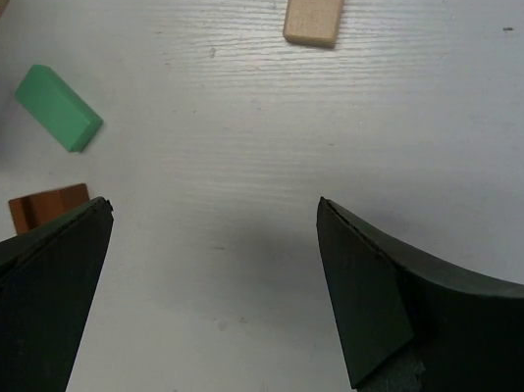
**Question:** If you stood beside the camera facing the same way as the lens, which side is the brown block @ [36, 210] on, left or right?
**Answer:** left

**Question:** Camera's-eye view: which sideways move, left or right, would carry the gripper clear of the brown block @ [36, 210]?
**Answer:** right

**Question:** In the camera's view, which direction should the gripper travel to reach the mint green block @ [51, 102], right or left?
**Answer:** left

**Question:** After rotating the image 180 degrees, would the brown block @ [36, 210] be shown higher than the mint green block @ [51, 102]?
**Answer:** yes

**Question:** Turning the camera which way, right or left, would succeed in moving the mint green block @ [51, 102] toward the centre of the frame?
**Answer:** left

